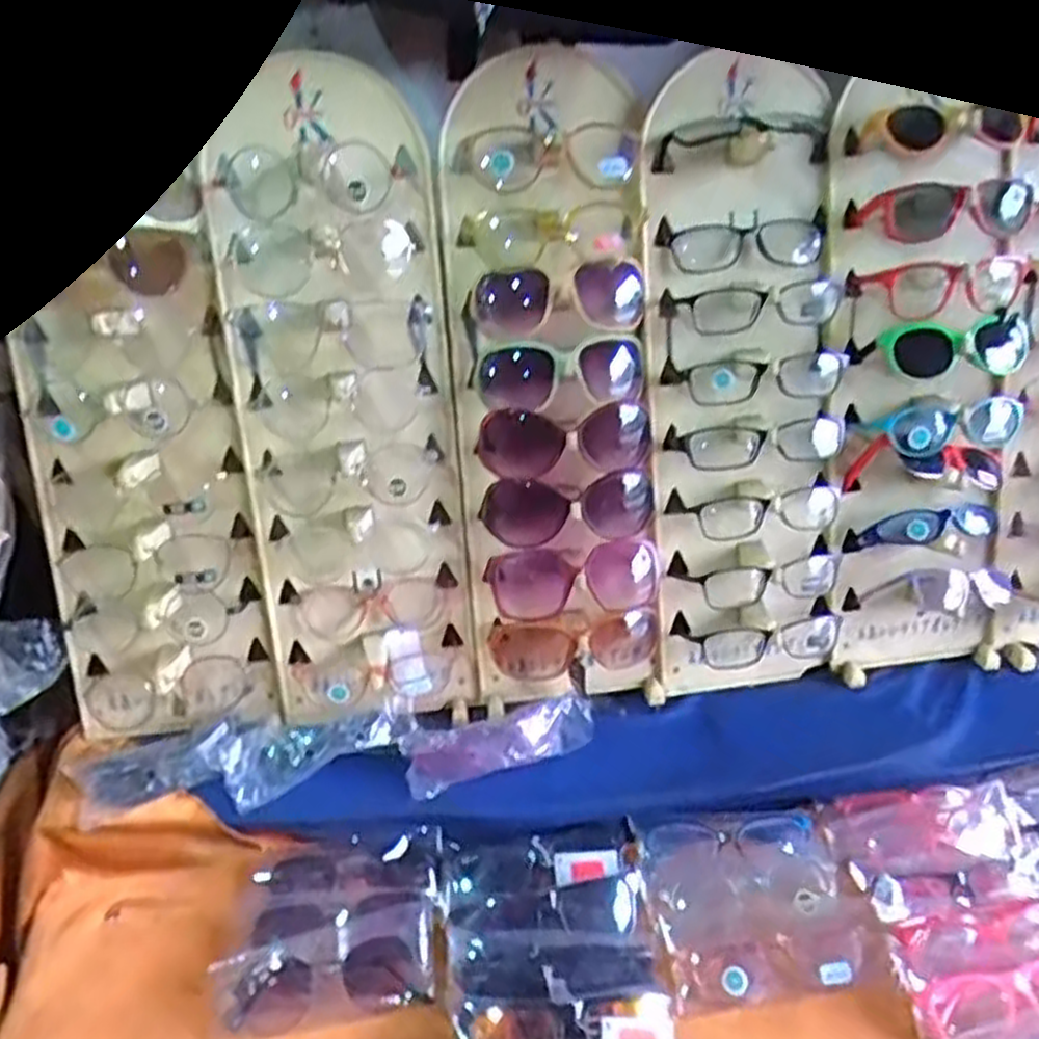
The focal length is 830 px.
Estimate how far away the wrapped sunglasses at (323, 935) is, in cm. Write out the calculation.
Edges: (210, 970), (435, 970)
Physical size ~ 16.8 cm
Apparent size = 435 - 210 = 225 px
Distance = focal length * physical size / apparent size = 830 * 16.8 / 225 = 62.0 cm
